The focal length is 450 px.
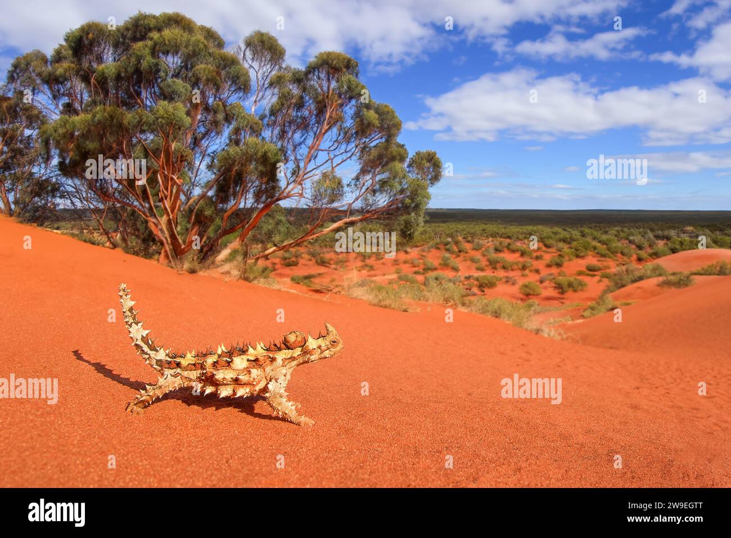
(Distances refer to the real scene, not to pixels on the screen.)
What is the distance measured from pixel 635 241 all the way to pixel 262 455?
47.9 m

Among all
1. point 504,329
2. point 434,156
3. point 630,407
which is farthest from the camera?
point 434,156

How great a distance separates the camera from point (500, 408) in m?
5.37

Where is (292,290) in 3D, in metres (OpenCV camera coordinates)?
(-2.69, 0.79, 16.55)

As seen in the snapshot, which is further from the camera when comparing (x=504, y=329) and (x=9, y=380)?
(x=504, y=329)

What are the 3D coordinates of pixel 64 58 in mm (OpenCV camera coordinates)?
(-10711, -7515, 15938)

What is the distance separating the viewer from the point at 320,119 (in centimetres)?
1702

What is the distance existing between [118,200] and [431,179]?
11.3 meters

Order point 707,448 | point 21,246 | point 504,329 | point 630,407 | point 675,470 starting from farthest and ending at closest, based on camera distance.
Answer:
point 504,329 → point 21,246 → point 630,407 → point 707,448 → point 675,470

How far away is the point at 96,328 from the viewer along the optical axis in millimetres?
6172

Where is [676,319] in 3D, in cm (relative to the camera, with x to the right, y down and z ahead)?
(967, 157, 1390)

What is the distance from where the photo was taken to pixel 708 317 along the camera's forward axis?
13203 millimetres

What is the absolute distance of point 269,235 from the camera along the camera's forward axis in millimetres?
18922

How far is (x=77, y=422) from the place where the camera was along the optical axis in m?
3.22

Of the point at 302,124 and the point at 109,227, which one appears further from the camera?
the point at 109,227

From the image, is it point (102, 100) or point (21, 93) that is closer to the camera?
point (102, 100)

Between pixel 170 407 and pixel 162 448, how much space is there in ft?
2.15

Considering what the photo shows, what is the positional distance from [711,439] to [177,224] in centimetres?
1596

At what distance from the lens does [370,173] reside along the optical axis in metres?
17.8

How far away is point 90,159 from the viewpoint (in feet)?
46.8

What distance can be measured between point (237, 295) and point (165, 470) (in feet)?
28.8

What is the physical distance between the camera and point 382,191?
17.6 m
